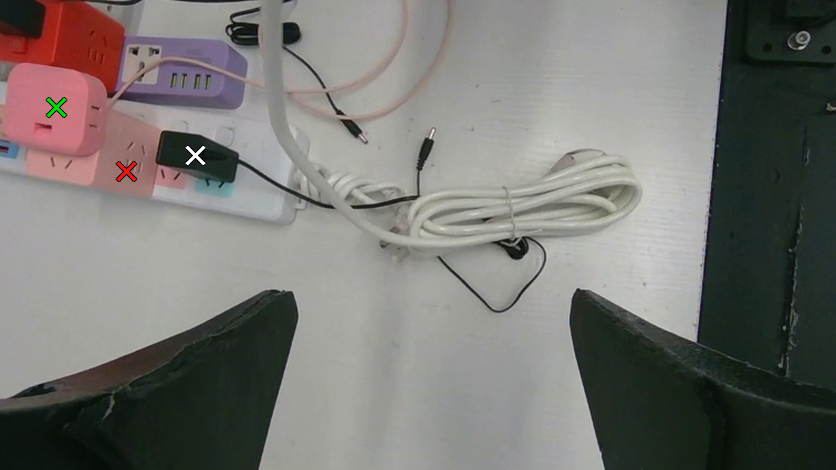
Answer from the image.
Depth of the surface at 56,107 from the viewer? 335 millimeters
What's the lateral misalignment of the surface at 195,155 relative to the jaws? left by 159 millimeters
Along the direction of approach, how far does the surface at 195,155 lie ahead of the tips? 189 millimeters
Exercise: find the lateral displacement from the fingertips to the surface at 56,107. left by 252 millimeters
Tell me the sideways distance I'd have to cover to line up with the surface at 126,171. left by 229 millimeters
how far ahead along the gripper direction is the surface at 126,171 201 millimeters
